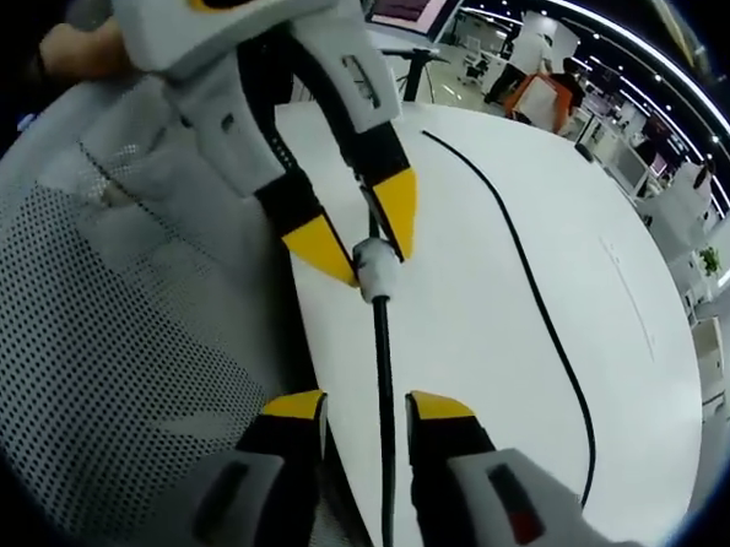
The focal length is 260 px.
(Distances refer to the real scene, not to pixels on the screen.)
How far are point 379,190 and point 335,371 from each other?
148mm

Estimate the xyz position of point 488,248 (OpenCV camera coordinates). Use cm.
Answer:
(15.1, -3.2, 28.9)

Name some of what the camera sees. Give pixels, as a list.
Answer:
- black cable [384, 353]

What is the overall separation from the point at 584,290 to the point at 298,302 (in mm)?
391

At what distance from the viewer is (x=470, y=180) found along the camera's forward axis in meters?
0.360

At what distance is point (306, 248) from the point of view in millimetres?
111

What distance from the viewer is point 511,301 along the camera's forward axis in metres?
0.253

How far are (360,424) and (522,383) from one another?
16.2cm

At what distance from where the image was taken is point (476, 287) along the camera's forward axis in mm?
256

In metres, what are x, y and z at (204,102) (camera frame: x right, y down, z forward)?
(-0.058, -0.062, 0.065)

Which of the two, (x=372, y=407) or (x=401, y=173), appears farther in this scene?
(x=372, y=407)

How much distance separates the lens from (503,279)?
0.879 ft

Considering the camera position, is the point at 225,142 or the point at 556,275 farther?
the point at 556,275

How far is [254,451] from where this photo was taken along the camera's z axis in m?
0.059

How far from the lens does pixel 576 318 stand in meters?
0.253

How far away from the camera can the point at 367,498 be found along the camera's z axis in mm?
143

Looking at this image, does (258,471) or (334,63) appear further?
(334,63)
